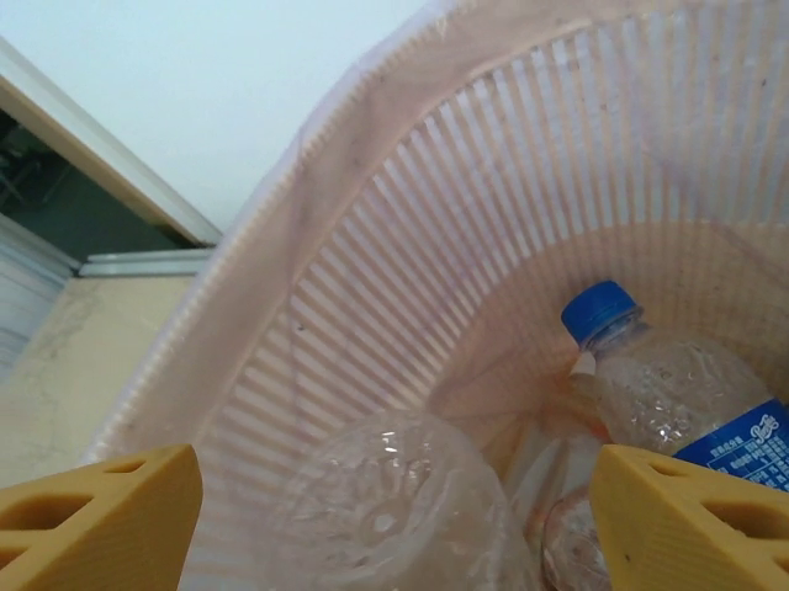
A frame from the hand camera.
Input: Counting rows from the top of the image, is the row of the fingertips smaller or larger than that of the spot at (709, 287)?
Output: Larger
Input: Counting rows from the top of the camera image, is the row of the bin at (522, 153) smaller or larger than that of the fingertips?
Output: Smaller
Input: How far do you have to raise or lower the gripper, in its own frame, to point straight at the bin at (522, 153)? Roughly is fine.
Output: 4 cm up
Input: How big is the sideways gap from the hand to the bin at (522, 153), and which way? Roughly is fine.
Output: 4 cm to the right
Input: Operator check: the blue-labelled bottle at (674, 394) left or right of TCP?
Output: Right
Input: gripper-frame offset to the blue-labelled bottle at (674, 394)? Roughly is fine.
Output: 11 cm to the right / 5 cm down / 8 cm forward
